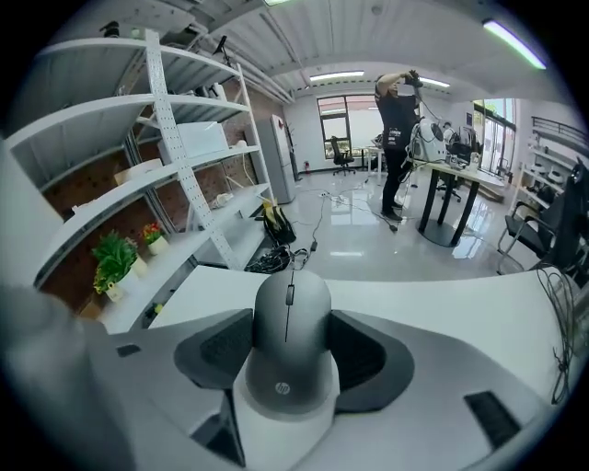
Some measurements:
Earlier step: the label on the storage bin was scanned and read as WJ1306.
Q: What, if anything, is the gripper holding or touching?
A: A grey computer mouse
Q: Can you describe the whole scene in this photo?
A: This is a wide, fisheye view of a bright room with a shiny pale floor, white shelves on the left and tables and chairs further back. Someone in dark clothes stands beside a table with raised arms. Close to the camera, there is a grey computer mouse above a white surface.
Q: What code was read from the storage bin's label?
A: The storage bin's label was read as WJ1306.
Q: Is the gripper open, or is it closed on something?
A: Closed on something
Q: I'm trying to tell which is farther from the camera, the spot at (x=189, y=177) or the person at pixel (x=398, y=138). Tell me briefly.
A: The person at pixel (x=398, y=138).
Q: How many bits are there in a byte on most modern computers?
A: Eight bits
